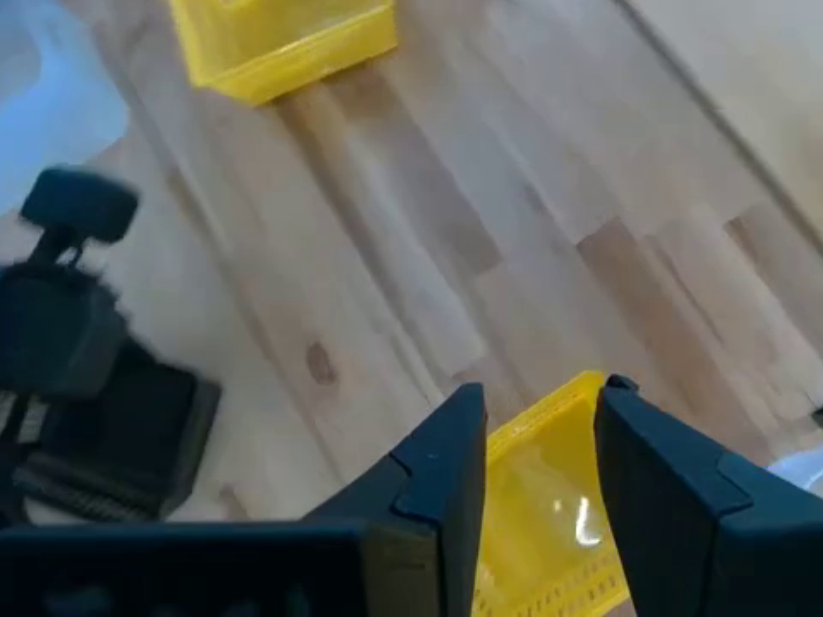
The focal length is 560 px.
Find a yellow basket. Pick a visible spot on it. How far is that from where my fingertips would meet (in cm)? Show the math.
Where the fingertips would meet: pixel (544, 406), depth ≈ 10.9 cm
Yellow basket: pixel (326, 41), depth ≈ 39.0 cm
Forward = object depth - fingertip depth = 39.0 - 10.9 = 28.1 cm
Right of the fingertips ≈ -12.6 cm
Down from the fingertips ≈ -20.8 cm
Distance = √(forward² + right² + down²) = √(28.1² + (-12.6)² + (-20.8)²) = 37.2 cm
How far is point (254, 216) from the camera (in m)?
0.42
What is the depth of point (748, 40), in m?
0.24
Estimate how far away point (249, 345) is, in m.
0.41
